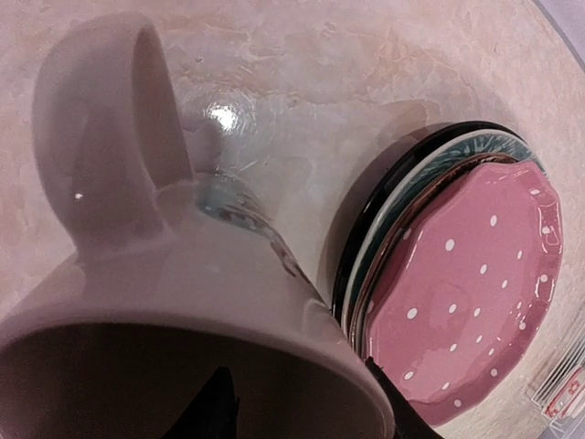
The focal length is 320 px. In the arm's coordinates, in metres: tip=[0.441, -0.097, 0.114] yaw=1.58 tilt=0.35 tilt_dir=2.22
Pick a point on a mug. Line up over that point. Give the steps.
Mug: at (147, 217)
Going straight down, the gripper lands at: (246, 265)
Offset right in the picture ≈ -0.052 m
Offset up in the picture ≈ 0.036 m
Picture right, in the arm's axes = (cos(yaw), sin(yaw)) = (cos(1.58), sin(1.58)) = (-0.009, 1.000)
Picture up, in the arm's axes = (-sin(yaw), cos(yaw)) = (-1.000, -0.009)
Move = offset right · picture right + offset up · picture up = -0.052 · (-0.009, 1.000) + 0.036 · (-1.000, -0.009) = (-0.036, -0.052) m
New position = tip + move = (0.441, -0.097) + (-0.036, -0.052) = (0.405, -0.149) m
Length of the move = √((-0.036)² + (-0.052)²) = 0.063 m
Lined up before moving (within 0.02 m)? 0.063 ≥ 0.02, so no
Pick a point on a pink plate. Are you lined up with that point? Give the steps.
Pink plate: at (462, 297)
Going straight down, the gripper lands at: (246, 265)
Offset right in the picture ≈ 0.123 m
Offset up in the picture ≈ -0.022 m
Picture right, in the arm's axes = (cos(yaw), sin(yaw)) = (cos(1.58), sin(1.58)) = (-0.009, 1.000)
Picture up, in the arm's axes = (-sin(yaw), cos(yaw)) = (-1.000, -0.009)
Move = offset right · picture right + offset up · picture up = 0.123 · (-0.009, 1.000) + (-0.022) · (-1.000, -0.009) = (0.021, 0.123) m
New position = tip + move = (0.441, -0.097) + (0.021, 0.123) = (0.462, 0.026) m
Length of the move = √(0.021² + 0.123²) = 0.125 m
Lined up (within 0.02 m)? 0.125 ≥ 0.02, so no
